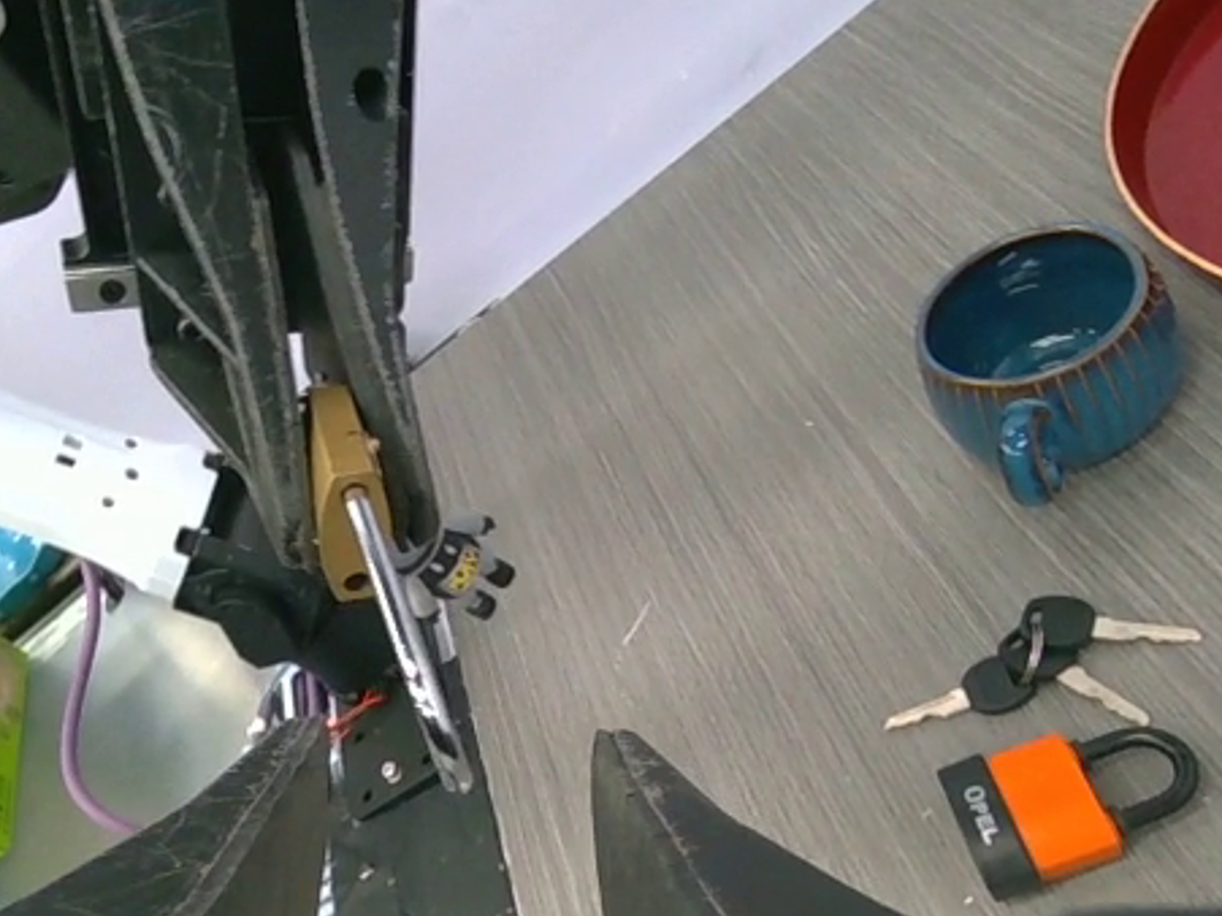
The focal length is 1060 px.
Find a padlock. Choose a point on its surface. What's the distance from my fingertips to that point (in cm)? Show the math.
Where the fingertips would meet: pixel (455, 747), depth ≈ 14.9 cm
Padlock: pixel (1033, 817), depth ≈ 33.6 cm
Ahead = object depth - fingertip depth = 33.6 - 14.9 = 18.7 cm
Right of the fingertips ≈ 18.1 cm
Down from the fingertips ≈ 4.5 cm
Straight-line distance = √(ahead² + right² + down²) = √(18.7² + 18.1² + 4.5²) = 26.4 cm
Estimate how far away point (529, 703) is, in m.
0.529
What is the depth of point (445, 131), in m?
0.705
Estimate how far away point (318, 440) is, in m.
0.184
